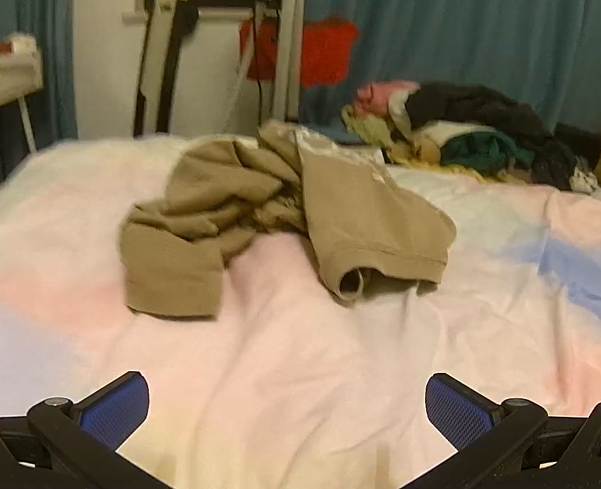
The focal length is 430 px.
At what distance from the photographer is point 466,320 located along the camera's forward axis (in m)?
0.367

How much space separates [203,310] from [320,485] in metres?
0.159

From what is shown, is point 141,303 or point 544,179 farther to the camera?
point 544,179

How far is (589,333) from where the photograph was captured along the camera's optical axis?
14.89 inches

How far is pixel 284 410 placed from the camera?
0.845 feet

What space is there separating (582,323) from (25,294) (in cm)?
55.7

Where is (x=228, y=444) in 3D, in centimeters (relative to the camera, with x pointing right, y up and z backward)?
(-4.3, -11.9, -23.3)

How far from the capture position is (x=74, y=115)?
165.7cm

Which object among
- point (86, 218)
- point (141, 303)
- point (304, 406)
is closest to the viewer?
point (304, 406)

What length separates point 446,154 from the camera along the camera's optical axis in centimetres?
118.8

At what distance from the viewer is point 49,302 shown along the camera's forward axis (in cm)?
31.0

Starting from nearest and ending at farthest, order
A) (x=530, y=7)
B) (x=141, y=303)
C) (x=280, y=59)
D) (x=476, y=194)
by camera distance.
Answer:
(x=141, y=303), (x=476, y=194), (x=280, y=59), (x=530, y=7)

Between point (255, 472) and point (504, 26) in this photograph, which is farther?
point (504, 26)

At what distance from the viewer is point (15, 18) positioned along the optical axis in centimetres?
131.3

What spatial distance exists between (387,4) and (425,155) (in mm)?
634

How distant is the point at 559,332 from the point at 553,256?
0.510 feet

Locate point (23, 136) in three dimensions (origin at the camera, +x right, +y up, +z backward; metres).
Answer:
(-1.191, 0.487, -1.525)

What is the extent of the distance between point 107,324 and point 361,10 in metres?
1.472

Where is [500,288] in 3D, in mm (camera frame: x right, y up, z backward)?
(217, -45, -424)

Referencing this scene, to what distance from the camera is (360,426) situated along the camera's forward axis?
254mm

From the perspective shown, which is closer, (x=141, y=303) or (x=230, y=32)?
(x=141, y=303)

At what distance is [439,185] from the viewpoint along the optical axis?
2.040 ft

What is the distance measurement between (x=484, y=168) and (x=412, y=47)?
60.1 cm
